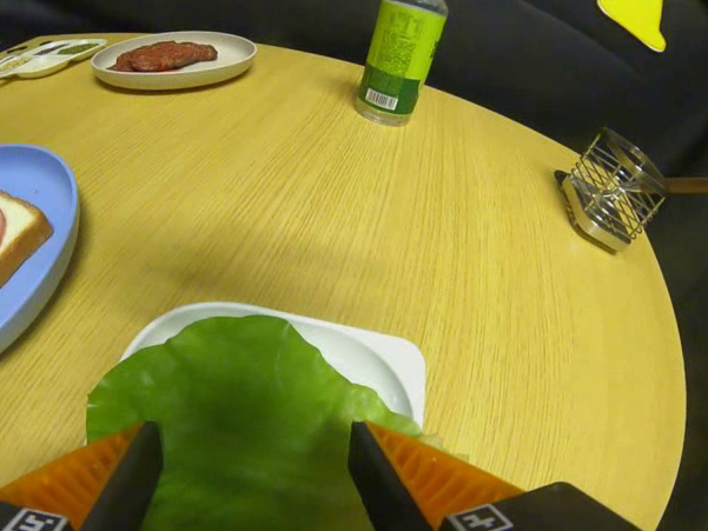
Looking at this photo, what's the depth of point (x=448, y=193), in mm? roughly 319 mm
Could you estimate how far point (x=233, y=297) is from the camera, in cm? roughly 20 cm
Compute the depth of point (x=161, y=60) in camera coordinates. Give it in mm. roughly 339 mm
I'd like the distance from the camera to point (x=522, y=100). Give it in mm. roughly 568 mm
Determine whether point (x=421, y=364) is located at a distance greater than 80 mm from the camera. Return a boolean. true
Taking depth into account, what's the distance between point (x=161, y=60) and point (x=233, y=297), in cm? roughly 35 cm
